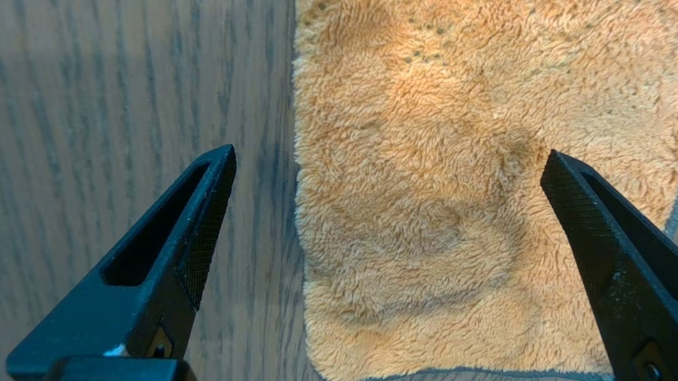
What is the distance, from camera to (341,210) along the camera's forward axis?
13.5cm

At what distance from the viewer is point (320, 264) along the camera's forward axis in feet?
0.479

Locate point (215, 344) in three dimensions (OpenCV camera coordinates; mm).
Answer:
(-49, 61, 170)

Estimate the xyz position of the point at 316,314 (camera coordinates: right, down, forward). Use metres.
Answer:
(-0.008, 0.047, 0.157)

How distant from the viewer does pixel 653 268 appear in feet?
0.267

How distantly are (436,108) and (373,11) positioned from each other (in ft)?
0.108

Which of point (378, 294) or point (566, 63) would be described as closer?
point (566, 63)

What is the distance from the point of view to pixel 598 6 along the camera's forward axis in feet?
0.359

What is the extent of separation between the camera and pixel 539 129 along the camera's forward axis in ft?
0.409

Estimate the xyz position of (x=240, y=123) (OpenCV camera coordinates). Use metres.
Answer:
(-0.029, -0.020, 0.125)

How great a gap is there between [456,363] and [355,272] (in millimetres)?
63

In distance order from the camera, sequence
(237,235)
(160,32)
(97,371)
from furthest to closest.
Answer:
(237,235) > (160,32) > (97,371)

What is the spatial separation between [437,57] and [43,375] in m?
0.110

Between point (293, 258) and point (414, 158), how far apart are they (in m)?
0.056

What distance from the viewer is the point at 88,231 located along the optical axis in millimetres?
144

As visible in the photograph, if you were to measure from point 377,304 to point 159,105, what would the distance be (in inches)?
3.90

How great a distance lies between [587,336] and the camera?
0.163 m

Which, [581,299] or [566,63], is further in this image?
[581,299]

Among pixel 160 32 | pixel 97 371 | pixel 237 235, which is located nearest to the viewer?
pixel 97 371

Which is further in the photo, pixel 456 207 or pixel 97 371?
pixel 456 207

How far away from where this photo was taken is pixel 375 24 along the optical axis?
0.365ft

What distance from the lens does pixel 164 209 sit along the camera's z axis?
3.69 inches

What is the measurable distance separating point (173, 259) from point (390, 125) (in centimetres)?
7.0
